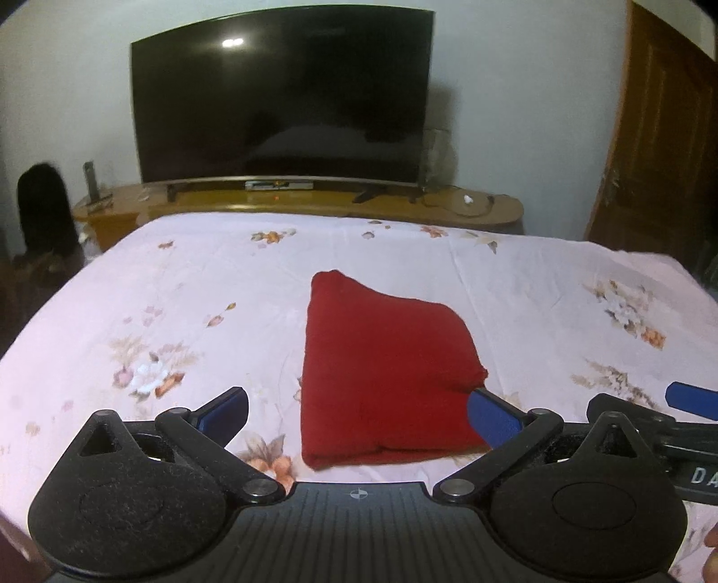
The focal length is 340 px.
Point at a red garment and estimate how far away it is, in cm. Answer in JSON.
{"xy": [382, 372], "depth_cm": 37.4}
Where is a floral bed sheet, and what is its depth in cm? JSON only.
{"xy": [202, 287], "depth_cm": 55.6}
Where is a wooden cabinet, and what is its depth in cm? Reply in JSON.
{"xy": [314, 204], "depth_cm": 114.2}
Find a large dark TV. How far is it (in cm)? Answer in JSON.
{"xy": [283, 99], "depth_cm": 100.8}
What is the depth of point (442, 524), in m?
0.050
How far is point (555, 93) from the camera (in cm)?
108.1
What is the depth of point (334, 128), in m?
1.076
